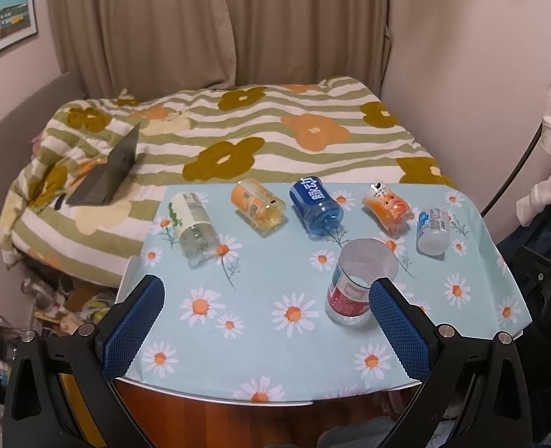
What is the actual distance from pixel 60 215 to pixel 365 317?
3.352 ft

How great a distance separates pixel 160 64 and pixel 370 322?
1644 mm

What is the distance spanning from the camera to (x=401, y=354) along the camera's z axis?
0.256 feet

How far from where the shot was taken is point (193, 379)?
0.259 metres

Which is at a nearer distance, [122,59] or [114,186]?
[114,186]

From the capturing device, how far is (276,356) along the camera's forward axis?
28.7 centimetres

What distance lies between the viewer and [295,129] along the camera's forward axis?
935 millimetres

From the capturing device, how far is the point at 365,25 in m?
1.060

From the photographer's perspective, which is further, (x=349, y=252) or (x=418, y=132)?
(x=418, y=132)

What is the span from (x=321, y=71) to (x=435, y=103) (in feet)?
2.729

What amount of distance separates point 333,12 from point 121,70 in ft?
4.740

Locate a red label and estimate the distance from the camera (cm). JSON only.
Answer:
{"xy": [349, 301], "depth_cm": 25.5}

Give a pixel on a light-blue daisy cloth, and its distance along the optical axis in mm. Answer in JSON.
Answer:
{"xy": [253, 282], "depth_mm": 357}

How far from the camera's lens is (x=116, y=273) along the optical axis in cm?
68.4

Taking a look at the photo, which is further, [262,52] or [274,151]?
[262,52]

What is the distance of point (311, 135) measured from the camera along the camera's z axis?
3.068ft

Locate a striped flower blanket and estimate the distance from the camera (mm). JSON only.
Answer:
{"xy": [229, 135], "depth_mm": 942}

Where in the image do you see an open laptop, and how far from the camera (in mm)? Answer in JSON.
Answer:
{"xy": [110, 175], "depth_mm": 664}

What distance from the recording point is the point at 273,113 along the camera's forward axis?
3.214 feet

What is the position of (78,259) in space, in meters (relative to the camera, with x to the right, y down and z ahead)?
(-0.694, 0.140, 0.650)

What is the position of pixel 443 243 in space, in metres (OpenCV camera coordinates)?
(0.282, 0.037, 0.341)
